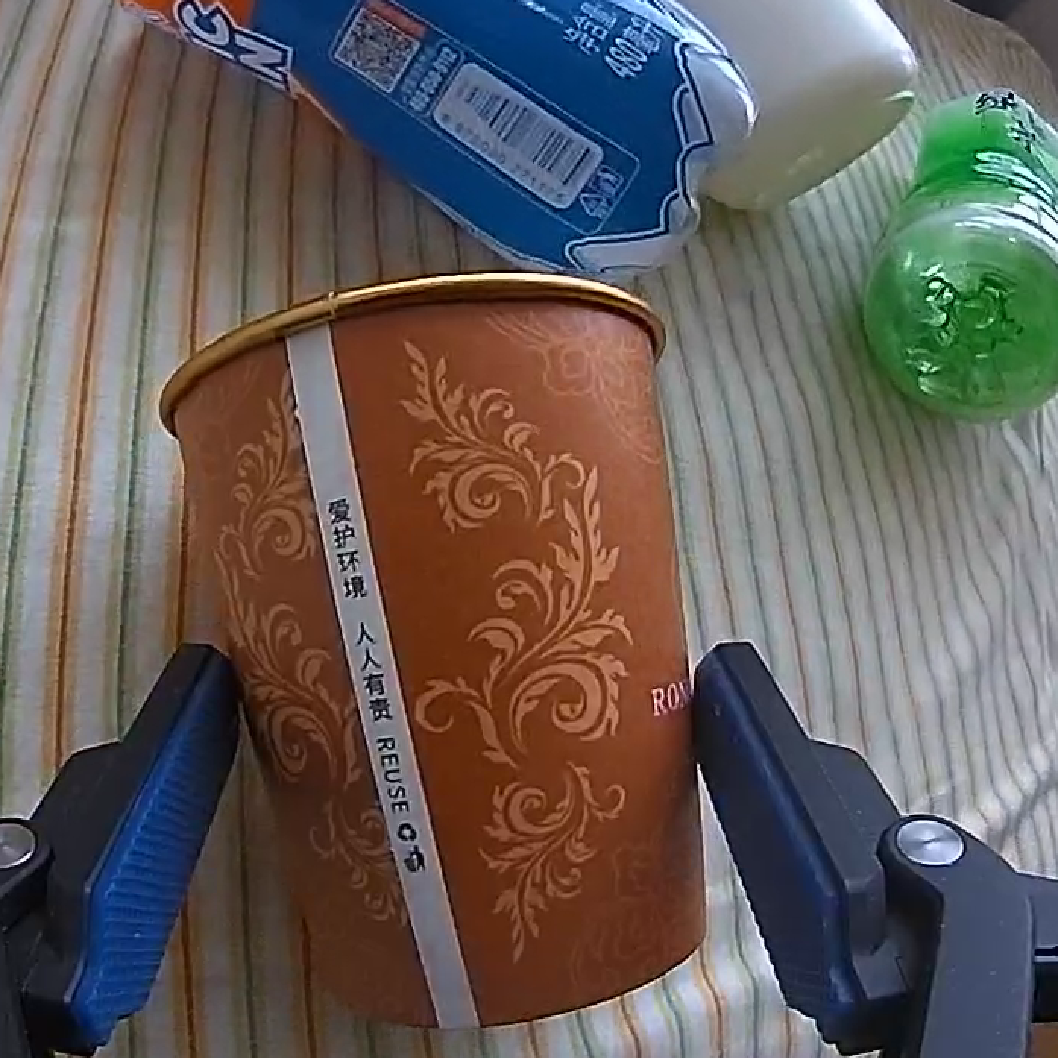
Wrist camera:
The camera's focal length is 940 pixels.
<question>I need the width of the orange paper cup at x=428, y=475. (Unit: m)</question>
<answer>About 0.05 meters.</answer>
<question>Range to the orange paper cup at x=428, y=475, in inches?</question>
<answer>About 4 inches.</answer>
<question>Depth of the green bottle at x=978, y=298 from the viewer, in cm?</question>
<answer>About 22 centimeters.</answer>
